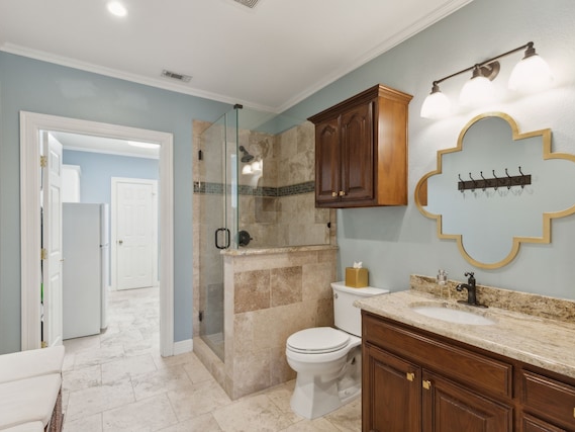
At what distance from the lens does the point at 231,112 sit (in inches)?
104

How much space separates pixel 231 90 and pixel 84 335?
129 inches

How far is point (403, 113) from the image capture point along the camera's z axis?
7.11 feet

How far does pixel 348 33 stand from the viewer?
226 centimetres

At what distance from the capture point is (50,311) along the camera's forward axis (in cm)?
266

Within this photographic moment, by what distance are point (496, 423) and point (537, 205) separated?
3.47 ft

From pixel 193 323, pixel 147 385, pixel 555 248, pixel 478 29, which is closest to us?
pixel 555 248

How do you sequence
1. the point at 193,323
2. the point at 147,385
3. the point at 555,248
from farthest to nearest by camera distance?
the point at 193,323 → the point at 147,385 → the point at 555,248

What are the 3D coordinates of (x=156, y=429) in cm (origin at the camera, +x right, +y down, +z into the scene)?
(-85, 138, 194)

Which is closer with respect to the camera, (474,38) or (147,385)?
(474,38)

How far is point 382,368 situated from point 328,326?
110 cm

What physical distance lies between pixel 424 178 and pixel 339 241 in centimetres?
102

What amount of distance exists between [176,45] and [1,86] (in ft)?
4.64

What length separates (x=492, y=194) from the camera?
1.73m

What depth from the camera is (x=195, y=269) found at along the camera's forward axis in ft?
10.4

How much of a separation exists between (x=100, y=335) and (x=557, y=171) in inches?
176

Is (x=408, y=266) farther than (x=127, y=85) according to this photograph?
No

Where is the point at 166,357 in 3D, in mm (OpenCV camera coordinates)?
(-1203, 1406, 2982)

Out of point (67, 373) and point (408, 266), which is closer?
point (408, 266)

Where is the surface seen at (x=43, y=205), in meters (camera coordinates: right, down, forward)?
(-2.08, -0.09, 2.58)

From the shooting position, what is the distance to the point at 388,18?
209 centimetres

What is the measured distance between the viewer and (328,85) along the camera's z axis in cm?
297

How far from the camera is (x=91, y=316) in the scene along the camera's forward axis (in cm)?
353
